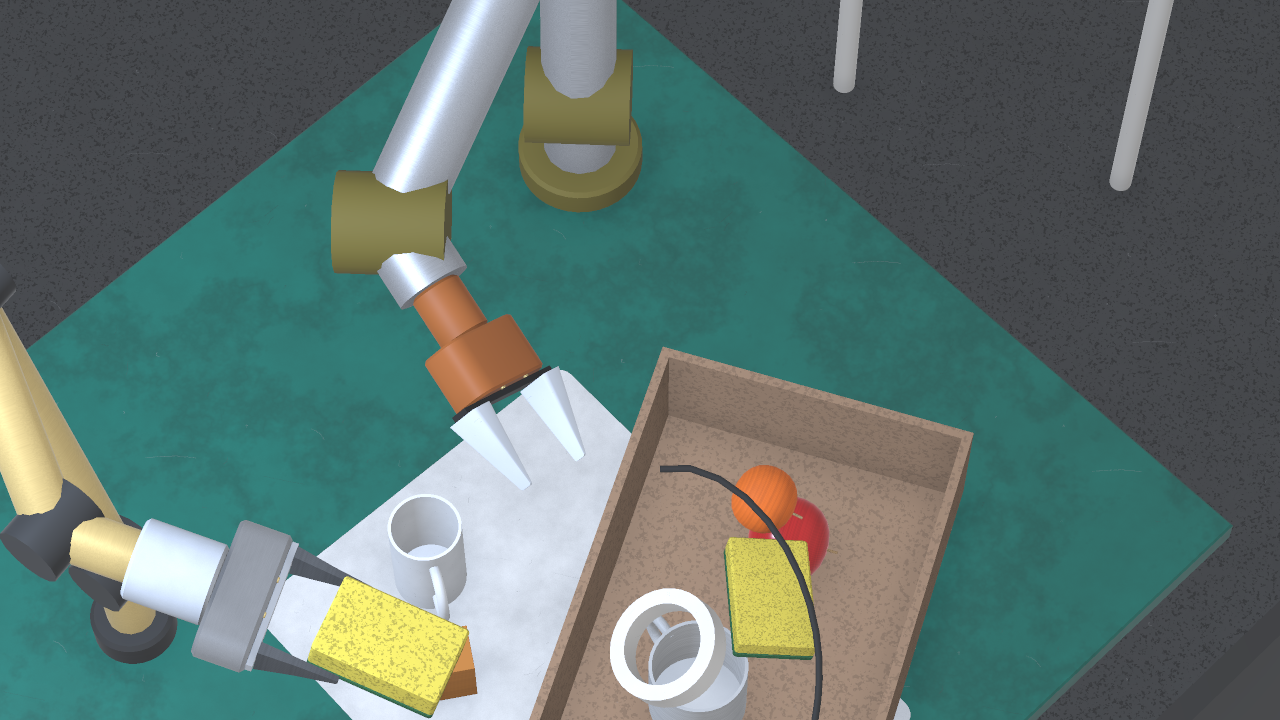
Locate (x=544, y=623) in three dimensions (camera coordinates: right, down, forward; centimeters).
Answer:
(-8.9, 24.5, 330.5)

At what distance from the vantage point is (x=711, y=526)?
3349 millimetres

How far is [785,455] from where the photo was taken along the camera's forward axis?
3.38 meters

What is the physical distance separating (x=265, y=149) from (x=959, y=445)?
1546 millimetres

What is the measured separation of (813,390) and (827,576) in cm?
17.9

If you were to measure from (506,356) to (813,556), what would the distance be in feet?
1.13

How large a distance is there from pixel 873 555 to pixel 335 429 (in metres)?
0.53

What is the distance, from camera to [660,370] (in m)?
3.30

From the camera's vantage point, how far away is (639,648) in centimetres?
328.9

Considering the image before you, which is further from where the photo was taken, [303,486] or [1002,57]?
[1002,57]

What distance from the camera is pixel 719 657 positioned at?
3154 millimetres

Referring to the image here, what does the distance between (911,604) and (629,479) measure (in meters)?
0.29

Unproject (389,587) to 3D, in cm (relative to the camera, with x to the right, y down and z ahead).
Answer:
(-23.5, 21.3, 332.2)

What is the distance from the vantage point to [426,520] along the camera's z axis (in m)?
3.29

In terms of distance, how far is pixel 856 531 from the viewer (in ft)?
10.98

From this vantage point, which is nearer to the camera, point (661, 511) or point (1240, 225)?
point (661, 511)

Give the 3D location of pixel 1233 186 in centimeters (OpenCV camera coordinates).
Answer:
(75.9, -22.2, 453.7)

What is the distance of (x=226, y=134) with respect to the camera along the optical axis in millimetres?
4575

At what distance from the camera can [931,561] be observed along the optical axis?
10.506 feet

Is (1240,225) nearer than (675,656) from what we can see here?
No

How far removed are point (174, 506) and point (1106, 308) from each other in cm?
151.0
